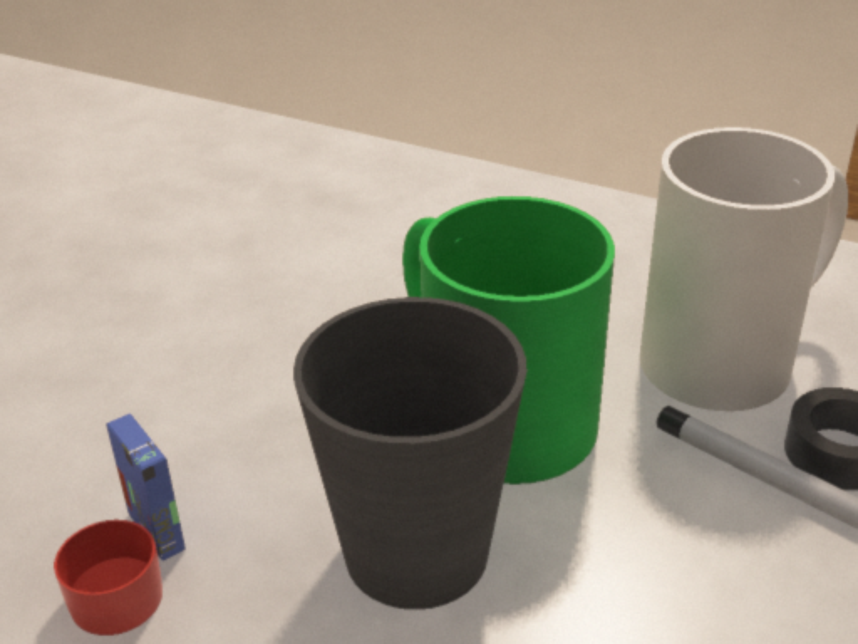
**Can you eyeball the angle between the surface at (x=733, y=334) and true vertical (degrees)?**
0

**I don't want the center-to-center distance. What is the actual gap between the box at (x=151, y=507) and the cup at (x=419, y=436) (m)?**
0.061

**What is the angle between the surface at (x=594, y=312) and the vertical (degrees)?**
0

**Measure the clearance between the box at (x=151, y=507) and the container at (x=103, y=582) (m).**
0.005

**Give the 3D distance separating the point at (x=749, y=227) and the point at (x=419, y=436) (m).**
0.190

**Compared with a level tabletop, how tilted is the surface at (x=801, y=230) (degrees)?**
90

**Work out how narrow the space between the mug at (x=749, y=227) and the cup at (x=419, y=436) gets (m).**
0.115

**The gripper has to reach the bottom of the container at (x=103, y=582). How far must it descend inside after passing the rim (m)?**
0.021

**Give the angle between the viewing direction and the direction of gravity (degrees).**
54

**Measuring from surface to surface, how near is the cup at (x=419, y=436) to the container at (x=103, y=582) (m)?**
0.070

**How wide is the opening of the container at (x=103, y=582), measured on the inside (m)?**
0.037

